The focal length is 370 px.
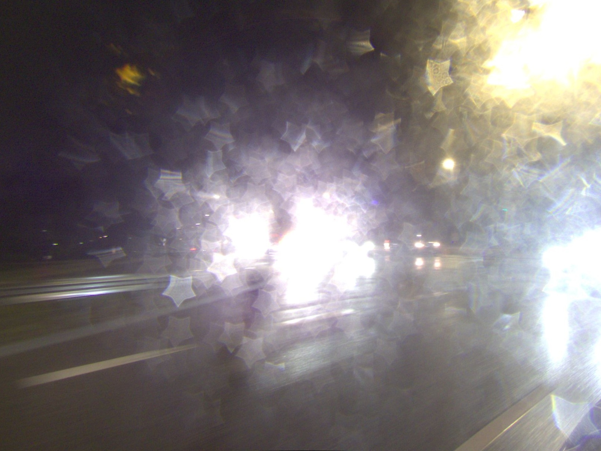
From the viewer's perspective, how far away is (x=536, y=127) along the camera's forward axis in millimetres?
53861

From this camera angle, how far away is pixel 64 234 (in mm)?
54974

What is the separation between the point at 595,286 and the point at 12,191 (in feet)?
207

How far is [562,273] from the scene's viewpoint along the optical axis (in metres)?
8.98

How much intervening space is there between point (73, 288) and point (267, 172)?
11159mm

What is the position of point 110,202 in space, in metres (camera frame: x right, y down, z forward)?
(-32.68, -3.86, 64.66)

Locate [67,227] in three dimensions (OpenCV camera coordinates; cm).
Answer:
(-3492, 27, 5660)

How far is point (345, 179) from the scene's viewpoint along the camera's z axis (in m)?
55.7

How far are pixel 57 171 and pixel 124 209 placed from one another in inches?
473

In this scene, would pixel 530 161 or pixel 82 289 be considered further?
pixel 530 161

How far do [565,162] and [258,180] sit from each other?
3793 centimetres

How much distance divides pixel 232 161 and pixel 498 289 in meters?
11.8

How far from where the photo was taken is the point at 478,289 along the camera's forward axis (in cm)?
857

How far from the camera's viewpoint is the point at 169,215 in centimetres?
7646

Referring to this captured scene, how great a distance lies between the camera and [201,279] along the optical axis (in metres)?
8.80

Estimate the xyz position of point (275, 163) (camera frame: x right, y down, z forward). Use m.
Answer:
(-1.10, -2.70, 16.81)

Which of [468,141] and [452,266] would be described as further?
[468,141]

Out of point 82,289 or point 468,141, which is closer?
point 82,289

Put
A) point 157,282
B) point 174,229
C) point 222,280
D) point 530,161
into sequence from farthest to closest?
point 174,229, point 530,161, point 222,280, point 157,282

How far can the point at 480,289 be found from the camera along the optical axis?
8538mm

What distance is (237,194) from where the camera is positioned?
1621 centimetres

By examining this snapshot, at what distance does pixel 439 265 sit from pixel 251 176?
8676 mm

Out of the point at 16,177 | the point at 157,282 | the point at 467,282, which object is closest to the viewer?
the point at 157,282
